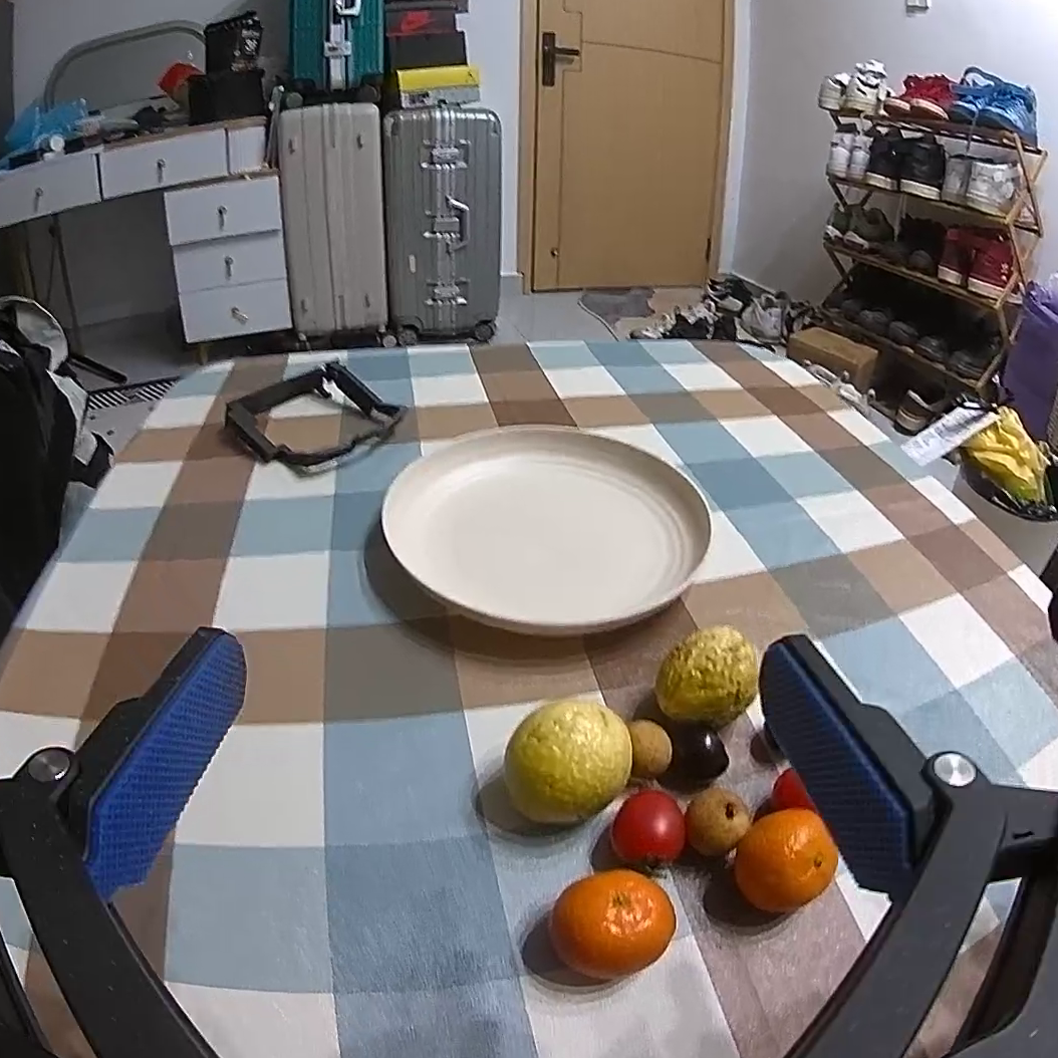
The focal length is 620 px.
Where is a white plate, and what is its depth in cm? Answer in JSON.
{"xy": [536, 529], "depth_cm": 38.3}
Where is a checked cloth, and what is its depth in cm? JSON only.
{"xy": [341, 910], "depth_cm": 17.7}
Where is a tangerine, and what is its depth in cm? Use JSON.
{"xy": [614, 923], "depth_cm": 15.0}
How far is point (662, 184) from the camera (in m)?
2.346
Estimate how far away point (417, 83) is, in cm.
159.8
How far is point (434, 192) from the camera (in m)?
1.654
